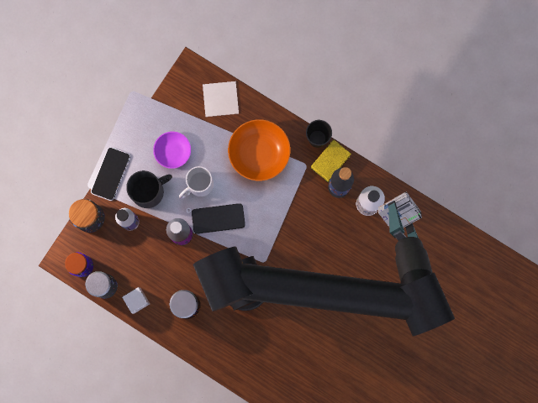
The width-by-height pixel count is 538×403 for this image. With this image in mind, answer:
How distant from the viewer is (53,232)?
3.53 m

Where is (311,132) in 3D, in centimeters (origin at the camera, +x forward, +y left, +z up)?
(267.3, -11.8, 19.2)

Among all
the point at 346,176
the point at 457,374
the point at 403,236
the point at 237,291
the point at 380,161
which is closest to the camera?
the point at 237,291

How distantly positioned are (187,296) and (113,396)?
109.2cm

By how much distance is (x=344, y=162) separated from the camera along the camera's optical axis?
8.683 feet

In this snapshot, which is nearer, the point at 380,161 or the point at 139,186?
the point at 139,186

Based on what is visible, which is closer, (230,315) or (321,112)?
(230,315)

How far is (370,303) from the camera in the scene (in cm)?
205.4

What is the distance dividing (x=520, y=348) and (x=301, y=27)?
1.58m

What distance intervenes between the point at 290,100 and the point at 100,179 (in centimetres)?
113.4

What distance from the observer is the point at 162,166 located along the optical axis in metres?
2.67

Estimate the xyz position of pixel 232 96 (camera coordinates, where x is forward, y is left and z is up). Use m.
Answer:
(2.698, 0.102, 0.295)

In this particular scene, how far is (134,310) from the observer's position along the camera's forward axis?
2.57 m

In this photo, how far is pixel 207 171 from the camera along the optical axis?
260.5cm

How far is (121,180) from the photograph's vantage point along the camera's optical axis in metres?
2.66

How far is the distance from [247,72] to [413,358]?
144.2 centimetres

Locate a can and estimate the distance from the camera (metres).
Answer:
(101, 285), 2.507 metres

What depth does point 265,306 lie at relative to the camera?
2.62 meters
